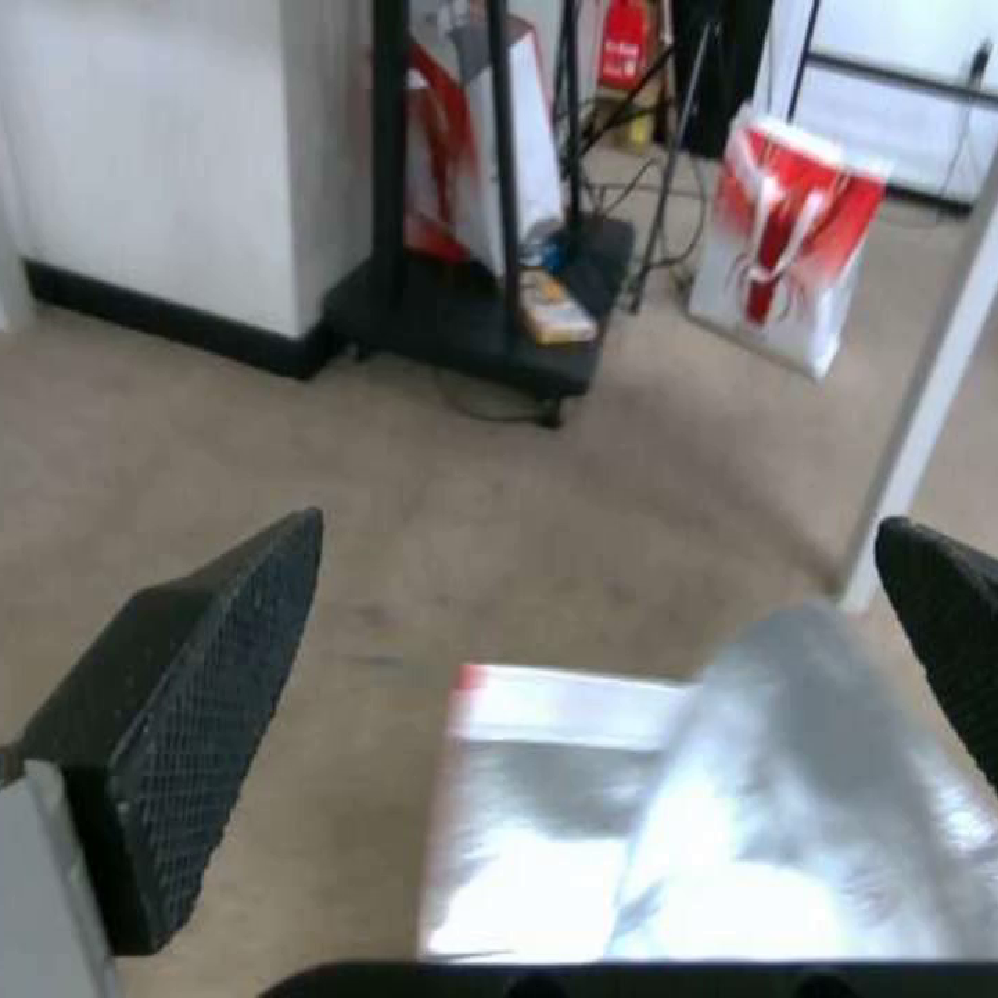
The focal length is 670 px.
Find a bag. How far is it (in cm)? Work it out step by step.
Location: (793, 205)
Endpoints: (709, 222), (857, 264)
Size in the image = √((857 − 709)² + (264 − 222)²) = 154 px
Actual size ≈ 27.5 cm
Depth = focal length × actual size ÷ size in the image = 670 × 27.5 ÷ 154 = 119.6 cm
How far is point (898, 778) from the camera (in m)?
0.298
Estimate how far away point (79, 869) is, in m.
0.064
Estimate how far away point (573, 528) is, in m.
0.858
